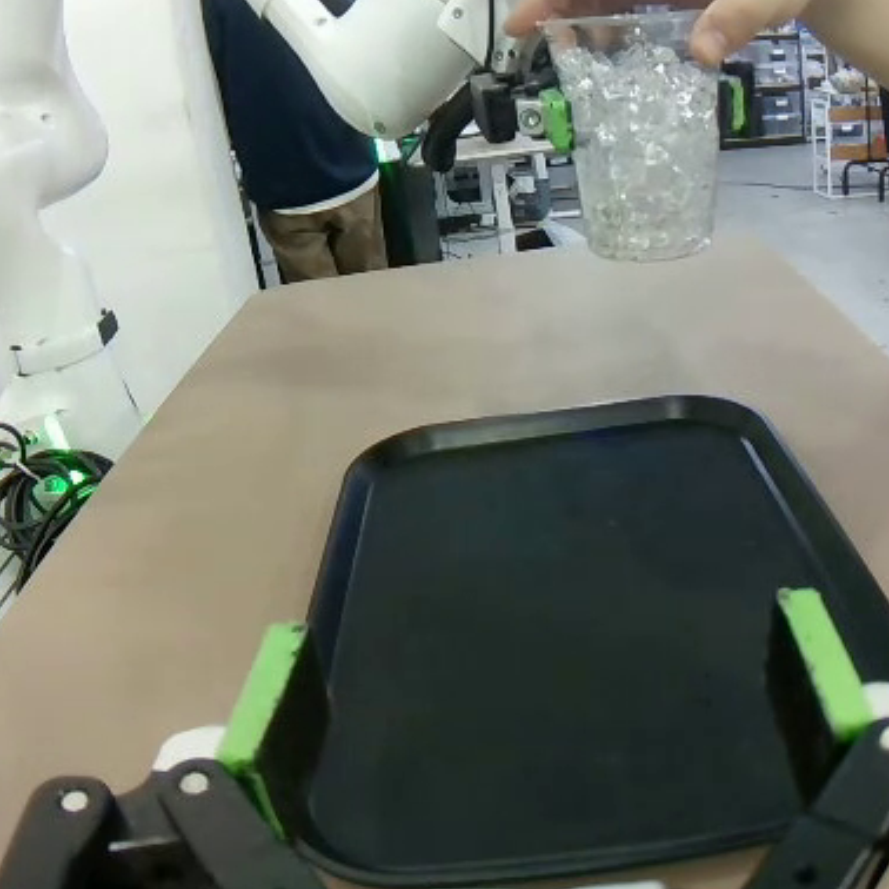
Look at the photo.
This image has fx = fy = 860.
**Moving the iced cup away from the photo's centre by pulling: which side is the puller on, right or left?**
right

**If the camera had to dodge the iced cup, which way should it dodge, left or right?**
left

